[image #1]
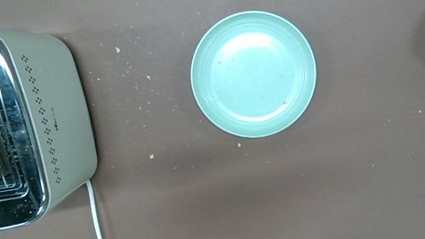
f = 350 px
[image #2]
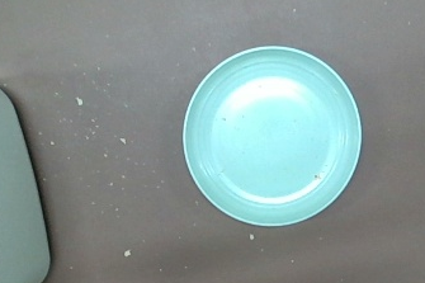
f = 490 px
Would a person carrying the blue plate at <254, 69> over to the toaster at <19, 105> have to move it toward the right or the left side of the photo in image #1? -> left
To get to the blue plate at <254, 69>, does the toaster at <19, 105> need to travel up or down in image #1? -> up
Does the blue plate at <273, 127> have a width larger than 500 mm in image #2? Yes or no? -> no
